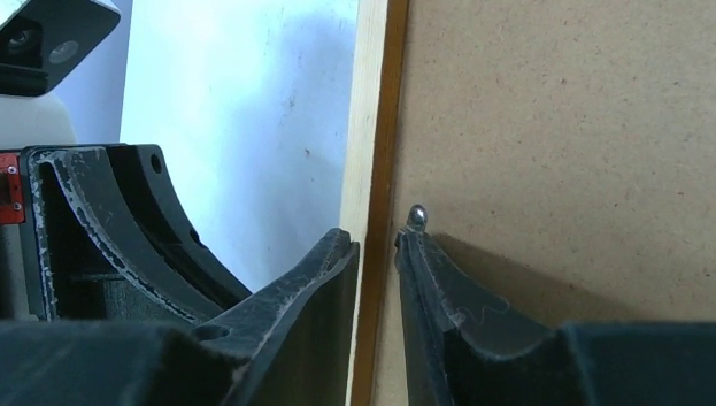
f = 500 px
<question>Calculate the distance from point <123, 27> to point <368, 220>. I need it in inches.</question>
<answer>approximately 16.2 inches</answer>
<question>backing visible?</question>
<answer>yep</answer>
